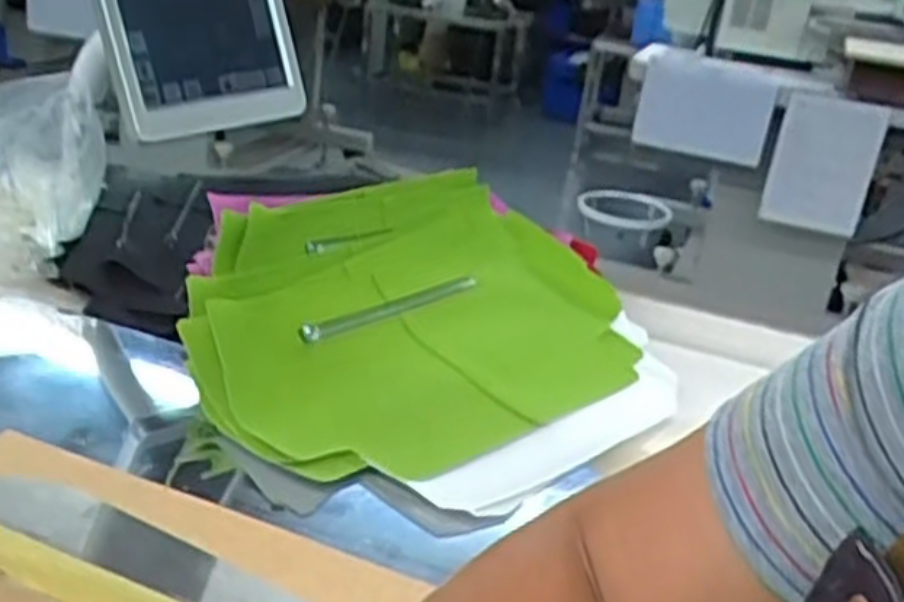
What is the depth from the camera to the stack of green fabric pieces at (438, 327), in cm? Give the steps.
Edge pixels: (188, 369), (613, 288)
Actual size parallel to the image plane: about 28.6 cm
Apparent size = sqrt((613 - 188)^2 + (369 - 288)^2) = 433 px
Focal length: about 1020 px
Distance = focal length * actual size / apparent size = 1020 * 28.6 / 433 = 67.4 cm
